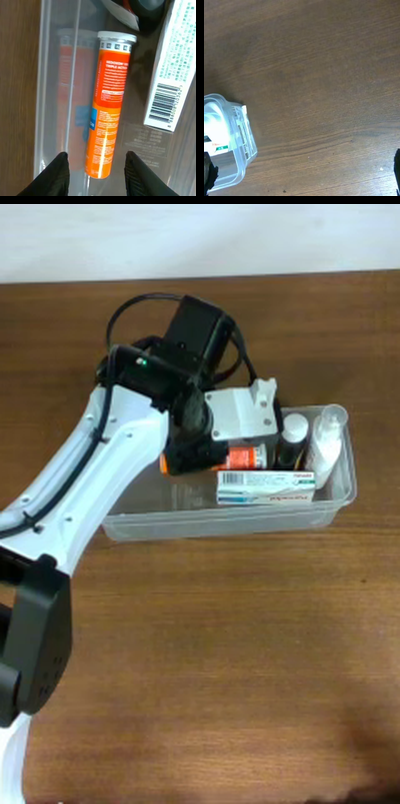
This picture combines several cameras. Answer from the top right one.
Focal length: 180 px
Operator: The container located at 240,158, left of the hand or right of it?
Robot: left
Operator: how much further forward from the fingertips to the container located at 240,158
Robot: 123 mm
